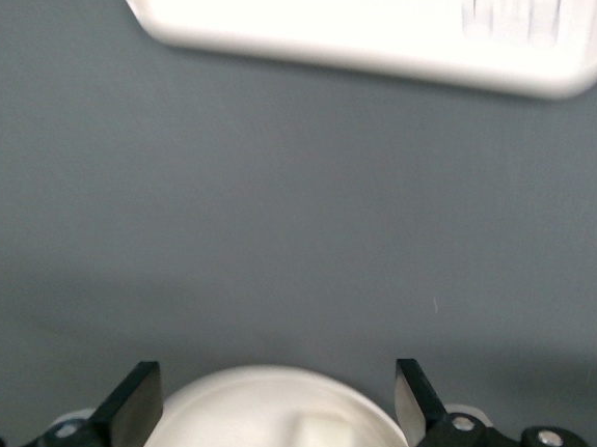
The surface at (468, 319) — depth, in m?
around 0.258 m

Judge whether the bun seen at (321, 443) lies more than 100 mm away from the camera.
yes

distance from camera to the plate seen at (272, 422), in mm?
around 265 mm

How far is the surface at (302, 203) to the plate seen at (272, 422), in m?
around 0.148 m

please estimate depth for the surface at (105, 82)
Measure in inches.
around 11.1 in

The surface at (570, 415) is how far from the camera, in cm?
around 25.2 cm

